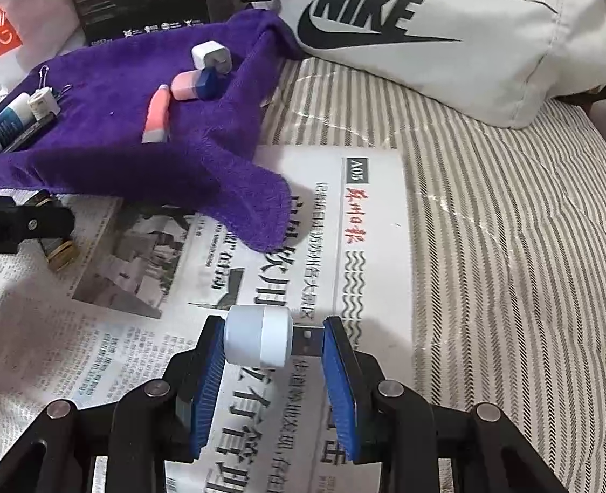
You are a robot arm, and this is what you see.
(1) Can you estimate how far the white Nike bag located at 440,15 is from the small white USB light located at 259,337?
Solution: about 23.5 centimetres
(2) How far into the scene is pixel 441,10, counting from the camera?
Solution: about 17.5 centimetres
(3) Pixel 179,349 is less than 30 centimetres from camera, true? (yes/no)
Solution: yes
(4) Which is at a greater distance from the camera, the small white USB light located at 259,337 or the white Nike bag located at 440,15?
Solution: the white Nike bag
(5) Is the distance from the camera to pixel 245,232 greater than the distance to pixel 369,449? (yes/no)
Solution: yes
